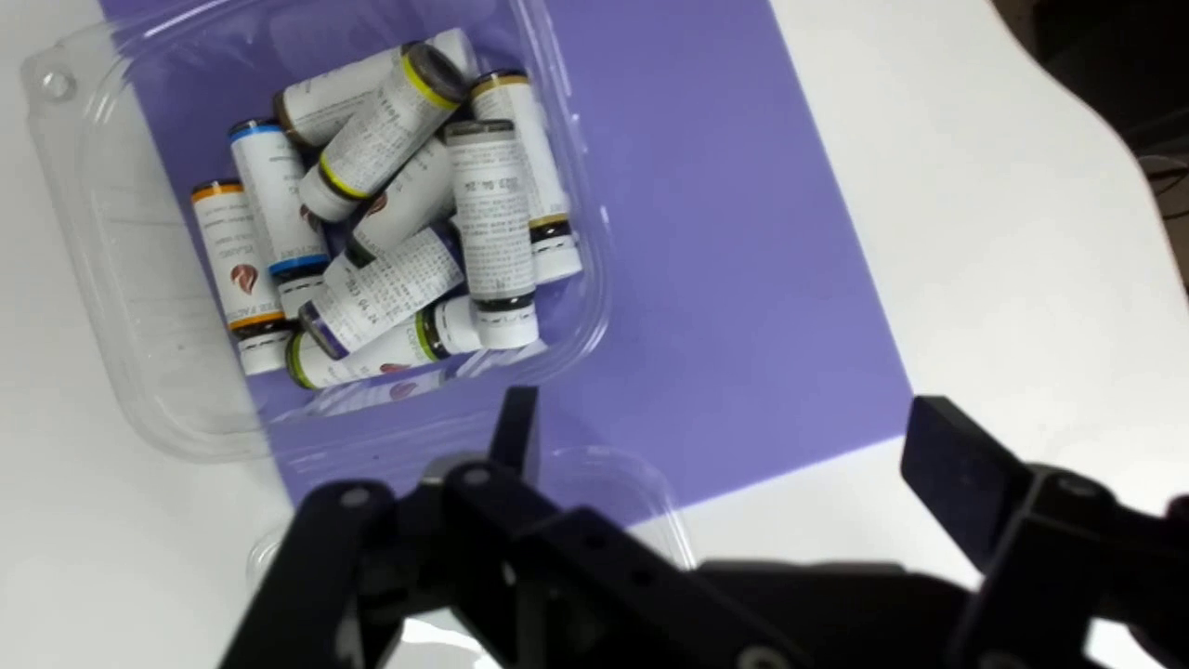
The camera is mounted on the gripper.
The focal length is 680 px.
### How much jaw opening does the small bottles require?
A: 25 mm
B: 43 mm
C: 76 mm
A

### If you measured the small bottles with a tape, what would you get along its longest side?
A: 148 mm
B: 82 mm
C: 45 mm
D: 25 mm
B

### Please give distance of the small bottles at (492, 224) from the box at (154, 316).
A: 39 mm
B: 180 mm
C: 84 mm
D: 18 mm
B

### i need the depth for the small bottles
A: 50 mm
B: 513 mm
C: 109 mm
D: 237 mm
D

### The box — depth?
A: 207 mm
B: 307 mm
B

